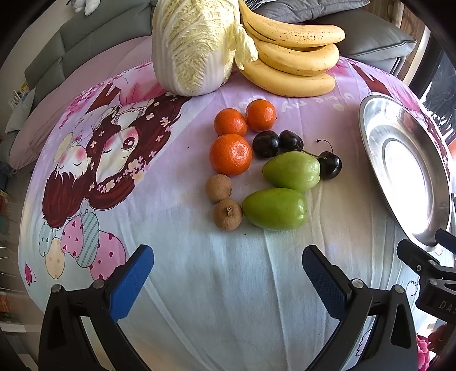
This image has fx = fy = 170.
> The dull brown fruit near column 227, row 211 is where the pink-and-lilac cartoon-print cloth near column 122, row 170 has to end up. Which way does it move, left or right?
Right.
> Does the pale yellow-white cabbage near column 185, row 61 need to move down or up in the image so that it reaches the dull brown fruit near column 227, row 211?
Down.
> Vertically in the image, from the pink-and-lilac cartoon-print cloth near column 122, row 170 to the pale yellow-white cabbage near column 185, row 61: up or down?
Up.
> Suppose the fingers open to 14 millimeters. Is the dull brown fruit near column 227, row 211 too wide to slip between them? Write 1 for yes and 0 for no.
1
